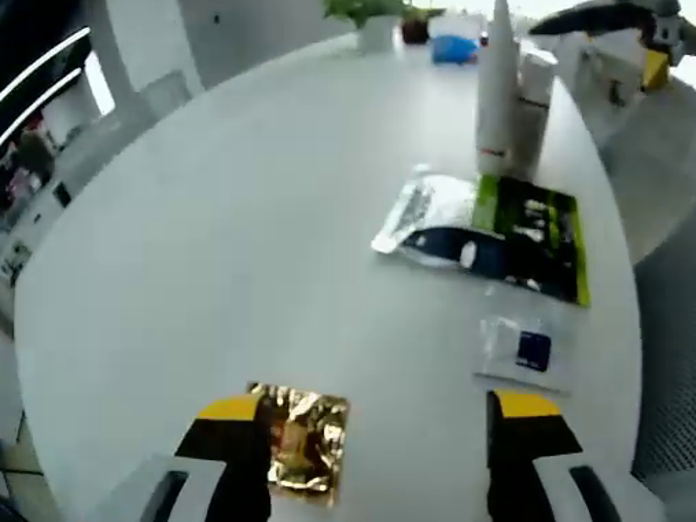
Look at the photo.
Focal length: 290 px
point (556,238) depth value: 18 cm.
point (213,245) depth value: 25 cm.
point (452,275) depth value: 18 cm.
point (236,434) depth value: 7 cm.
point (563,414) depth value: 11 cm.
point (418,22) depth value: 78 cm.
